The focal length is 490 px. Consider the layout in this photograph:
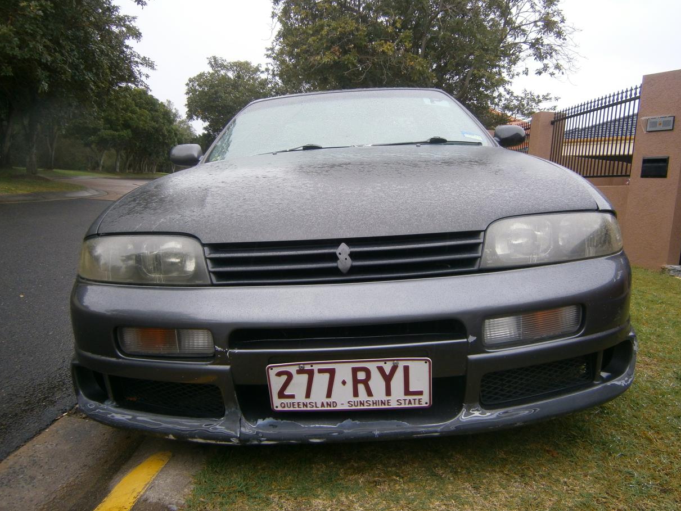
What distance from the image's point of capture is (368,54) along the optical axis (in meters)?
16.3

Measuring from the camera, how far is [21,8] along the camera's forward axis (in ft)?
35.8

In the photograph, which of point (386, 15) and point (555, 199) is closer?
point (555, 199)

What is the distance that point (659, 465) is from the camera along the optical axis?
60.2 inches

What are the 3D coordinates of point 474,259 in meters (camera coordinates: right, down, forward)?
(0.39, 0.01, 1.44)

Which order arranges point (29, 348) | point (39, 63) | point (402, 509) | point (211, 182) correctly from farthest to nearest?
point (39, 63) → point (29, 348) → point (211, 182) → point (402, 509)

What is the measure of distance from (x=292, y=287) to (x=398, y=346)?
1.11 feet

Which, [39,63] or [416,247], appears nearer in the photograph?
[416,247]

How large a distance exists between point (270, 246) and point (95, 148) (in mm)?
50941

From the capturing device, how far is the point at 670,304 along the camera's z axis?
371 centimetres

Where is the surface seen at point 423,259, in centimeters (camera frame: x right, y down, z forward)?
(24, 1, 141)

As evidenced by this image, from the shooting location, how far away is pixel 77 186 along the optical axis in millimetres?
17271

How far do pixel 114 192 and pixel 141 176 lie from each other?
2527 cm

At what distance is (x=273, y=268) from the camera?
1428 millimetres

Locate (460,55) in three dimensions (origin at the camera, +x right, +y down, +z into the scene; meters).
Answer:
(4.21, -7.03, 17.27)

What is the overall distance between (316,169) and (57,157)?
165ft

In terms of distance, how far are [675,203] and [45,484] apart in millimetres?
5855

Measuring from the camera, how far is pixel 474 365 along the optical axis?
1.37m

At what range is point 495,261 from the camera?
1.44 metres

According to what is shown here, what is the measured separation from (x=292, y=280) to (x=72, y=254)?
5181 millimetres

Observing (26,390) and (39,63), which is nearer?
(26,390)

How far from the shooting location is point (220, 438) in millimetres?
1432

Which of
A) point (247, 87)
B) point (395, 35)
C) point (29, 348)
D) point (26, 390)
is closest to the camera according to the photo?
point (26, 390)
